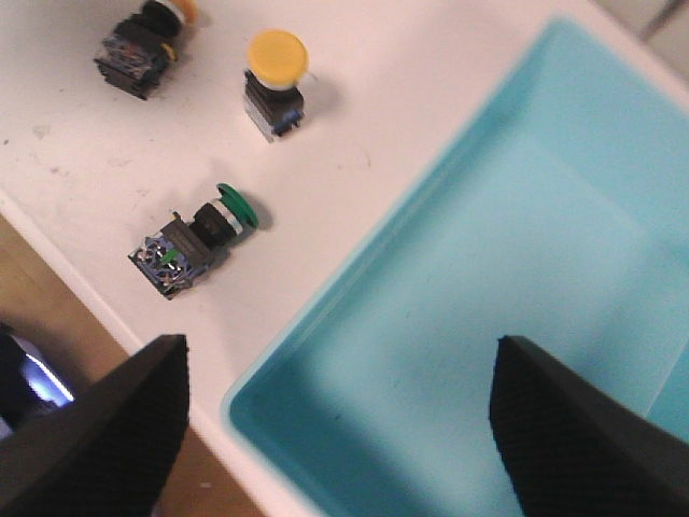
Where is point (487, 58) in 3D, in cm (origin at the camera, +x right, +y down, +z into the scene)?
(11.9, -15.3, 43.5)

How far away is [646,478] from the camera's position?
0.209 feet

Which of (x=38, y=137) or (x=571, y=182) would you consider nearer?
(x=38, y=137)

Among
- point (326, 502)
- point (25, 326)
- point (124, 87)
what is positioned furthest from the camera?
point (25, 326)

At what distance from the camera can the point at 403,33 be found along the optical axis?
16.86 inches

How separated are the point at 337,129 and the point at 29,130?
0.680 feet

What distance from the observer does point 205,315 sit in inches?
13.39

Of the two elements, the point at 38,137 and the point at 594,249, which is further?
the point at 594,249

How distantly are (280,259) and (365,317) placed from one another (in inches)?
2.75

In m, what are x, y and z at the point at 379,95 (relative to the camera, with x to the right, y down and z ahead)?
(0.030, -0.116, 0.410)

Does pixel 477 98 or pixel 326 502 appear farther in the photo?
pixel 477 98

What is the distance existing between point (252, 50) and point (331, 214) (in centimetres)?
12.0

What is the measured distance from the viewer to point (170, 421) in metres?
0.105

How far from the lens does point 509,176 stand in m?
0.407

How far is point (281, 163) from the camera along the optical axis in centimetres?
38.1

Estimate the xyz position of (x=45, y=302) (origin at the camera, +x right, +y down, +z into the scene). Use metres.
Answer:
(-0.573, 0.109, 1.038)

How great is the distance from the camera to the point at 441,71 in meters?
0.425

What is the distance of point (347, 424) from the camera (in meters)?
0.336

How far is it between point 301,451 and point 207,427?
0.060m

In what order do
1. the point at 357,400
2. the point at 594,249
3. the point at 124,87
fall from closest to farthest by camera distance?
the point at 357,400 < the point at 124,87 < the point at 594,249

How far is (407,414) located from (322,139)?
201 millimetres

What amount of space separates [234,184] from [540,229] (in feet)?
0.750

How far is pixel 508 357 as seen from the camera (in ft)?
0.347
